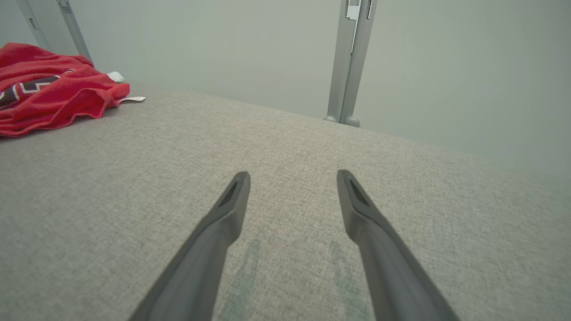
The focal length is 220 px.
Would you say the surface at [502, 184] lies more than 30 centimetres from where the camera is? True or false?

false

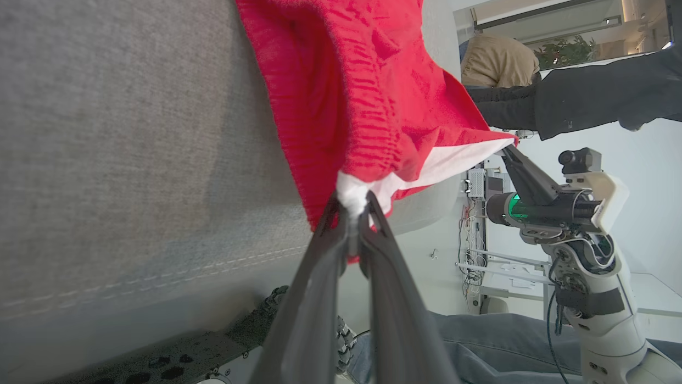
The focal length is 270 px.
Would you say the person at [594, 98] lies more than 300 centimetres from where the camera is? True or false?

false

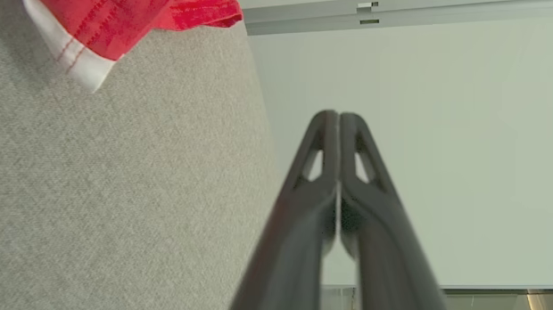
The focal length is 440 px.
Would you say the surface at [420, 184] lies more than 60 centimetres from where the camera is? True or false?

true

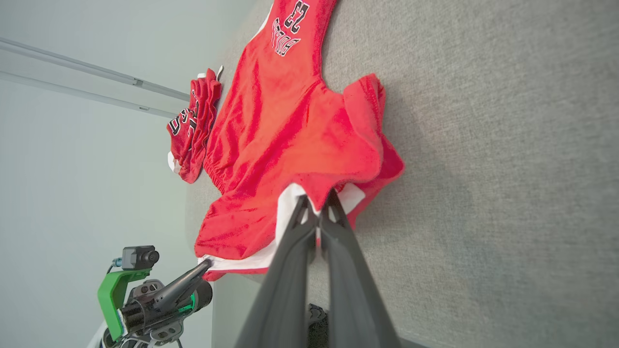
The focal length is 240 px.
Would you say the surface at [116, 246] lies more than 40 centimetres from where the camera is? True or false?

true

